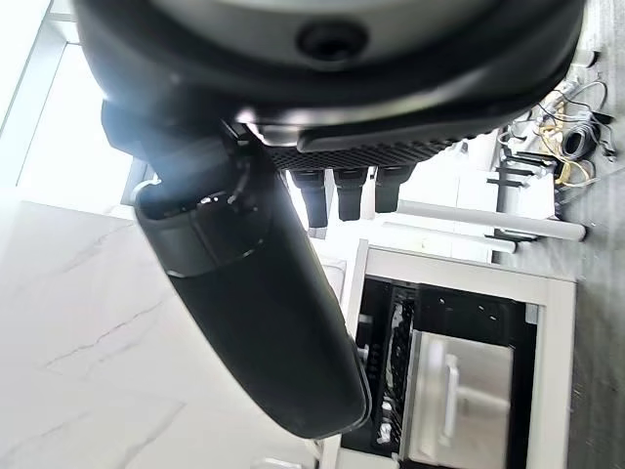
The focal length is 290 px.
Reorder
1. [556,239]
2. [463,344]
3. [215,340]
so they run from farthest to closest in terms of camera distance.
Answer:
[556,239]
[463,344]
[215,340]

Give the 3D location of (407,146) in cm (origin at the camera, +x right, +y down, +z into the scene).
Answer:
(2.3, -2.4, 7.1)

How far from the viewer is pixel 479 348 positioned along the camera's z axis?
70.9 cm

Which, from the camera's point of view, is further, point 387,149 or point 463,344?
point 463,344

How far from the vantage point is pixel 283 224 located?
0.217 feet

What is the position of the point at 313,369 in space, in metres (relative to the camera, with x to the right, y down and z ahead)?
(0.001, 0.034, 0.081)

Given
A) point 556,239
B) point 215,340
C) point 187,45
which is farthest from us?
point 556,239

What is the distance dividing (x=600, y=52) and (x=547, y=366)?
115.3cm

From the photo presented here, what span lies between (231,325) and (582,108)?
146.5cm

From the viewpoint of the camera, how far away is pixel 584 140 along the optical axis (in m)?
0.91

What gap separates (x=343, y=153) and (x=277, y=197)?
0.03 metres

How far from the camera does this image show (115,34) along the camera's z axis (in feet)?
0.14

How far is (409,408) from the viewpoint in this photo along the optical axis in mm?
692

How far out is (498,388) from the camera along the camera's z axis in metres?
0.69

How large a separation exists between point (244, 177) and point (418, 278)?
916 millimetres

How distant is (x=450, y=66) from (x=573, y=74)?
1.67 meters

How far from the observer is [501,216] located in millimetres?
916

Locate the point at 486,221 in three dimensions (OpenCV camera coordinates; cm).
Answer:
(55.8, -7.6, 93.2)

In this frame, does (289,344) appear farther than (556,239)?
No

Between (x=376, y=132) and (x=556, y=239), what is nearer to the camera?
(x=376, y=132)

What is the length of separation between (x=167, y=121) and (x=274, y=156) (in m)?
0.03

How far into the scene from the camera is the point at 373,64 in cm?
4.9

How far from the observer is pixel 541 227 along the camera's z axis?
2.944ft
